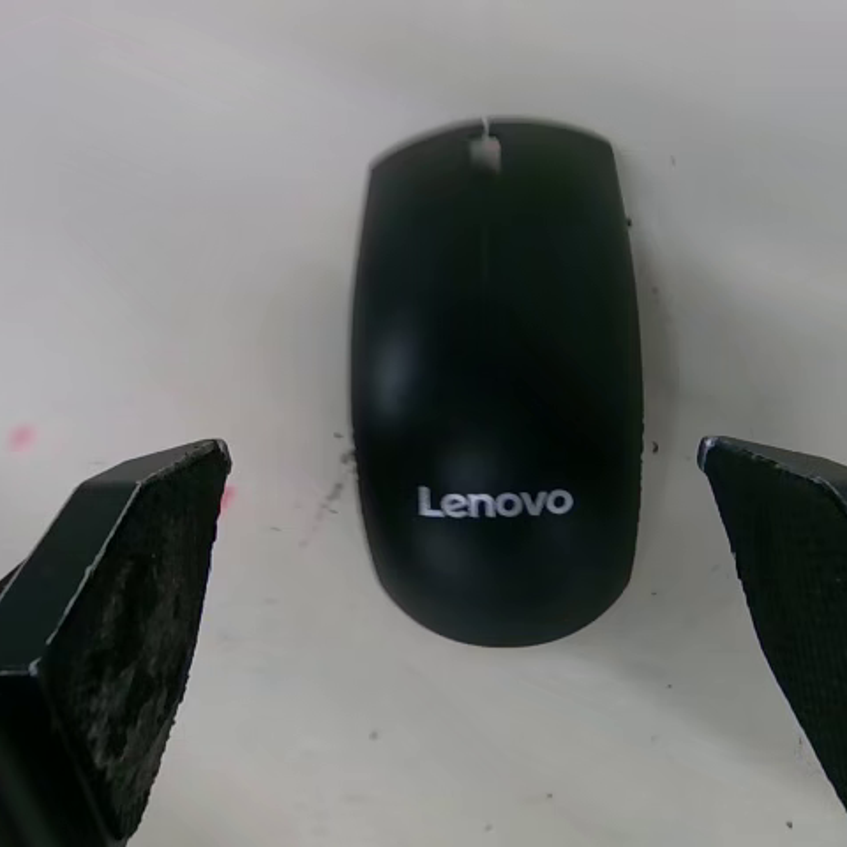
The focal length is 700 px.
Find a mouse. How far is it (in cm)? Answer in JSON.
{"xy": [496, 380], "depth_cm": 12.6}
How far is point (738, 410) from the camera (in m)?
0.140
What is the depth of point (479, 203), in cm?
14.0
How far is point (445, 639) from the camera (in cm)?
14.1
